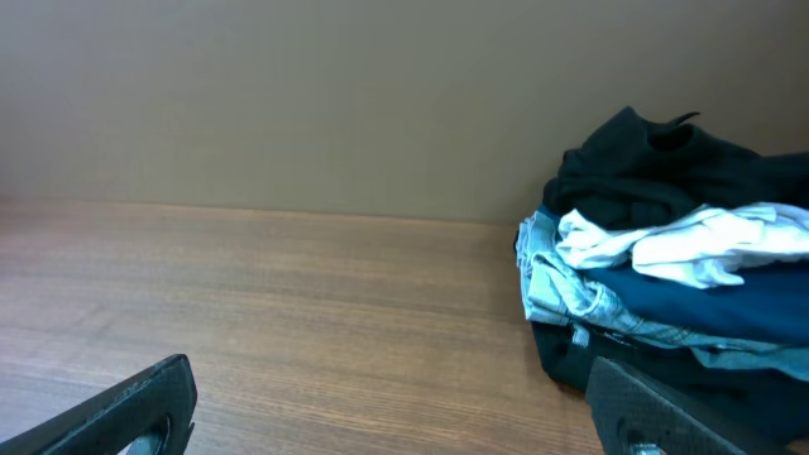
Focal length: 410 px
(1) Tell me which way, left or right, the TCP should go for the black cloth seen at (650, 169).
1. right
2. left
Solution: 1.
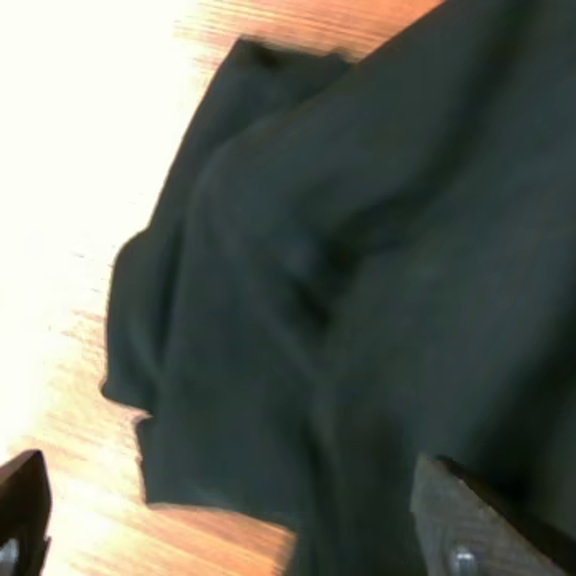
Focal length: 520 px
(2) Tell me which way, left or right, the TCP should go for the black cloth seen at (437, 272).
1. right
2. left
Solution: 1.
